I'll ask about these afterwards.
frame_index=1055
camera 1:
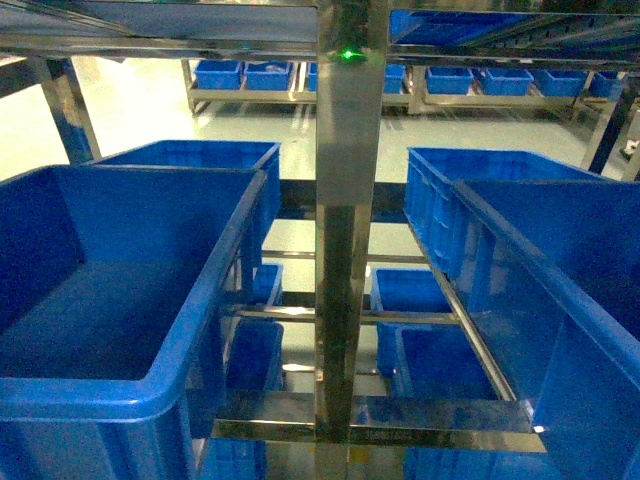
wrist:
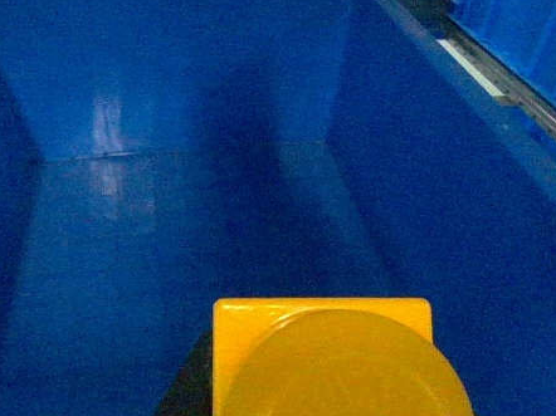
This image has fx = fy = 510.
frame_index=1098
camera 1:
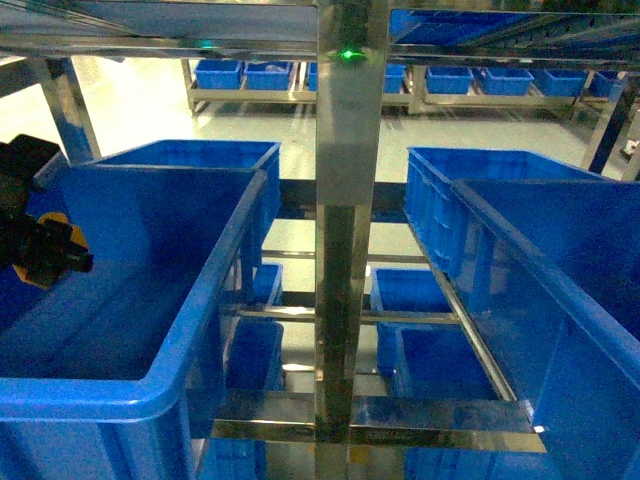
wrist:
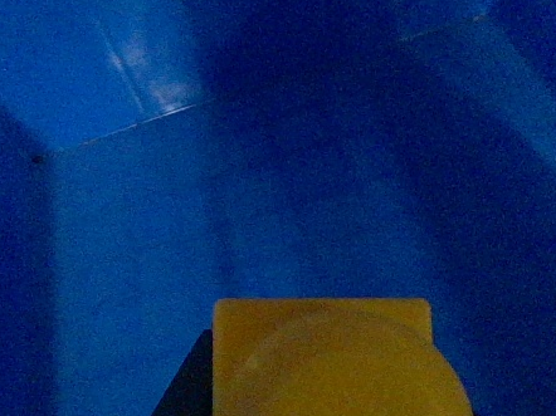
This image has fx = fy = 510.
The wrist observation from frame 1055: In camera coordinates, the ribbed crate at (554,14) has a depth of 67.3 cm.
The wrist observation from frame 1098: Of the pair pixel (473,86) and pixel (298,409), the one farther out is pixel (473,86).
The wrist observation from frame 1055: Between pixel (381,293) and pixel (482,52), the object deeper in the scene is pixel (482,52).
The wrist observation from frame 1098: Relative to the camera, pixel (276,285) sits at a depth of 26.3 cm.
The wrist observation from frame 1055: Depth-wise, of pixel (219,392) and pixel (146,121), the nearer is pixel (219,392).
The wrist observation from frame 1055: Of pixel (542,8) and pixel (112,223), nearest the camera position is pixel (112,223).
